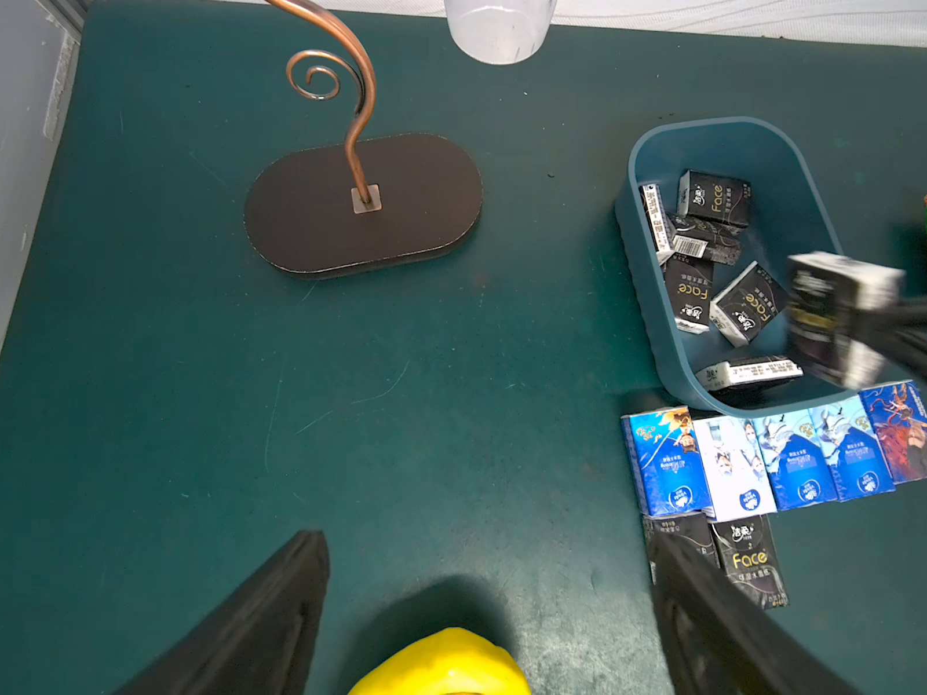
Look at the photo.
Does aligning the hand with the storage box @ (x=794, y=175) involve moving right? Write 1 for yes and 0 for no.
1
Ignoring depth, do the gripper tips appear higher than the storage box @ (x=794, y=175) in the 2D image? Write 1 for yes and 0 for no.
0
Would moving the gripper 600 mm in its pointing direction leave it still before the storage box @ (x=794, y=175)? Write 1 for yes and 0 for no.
0
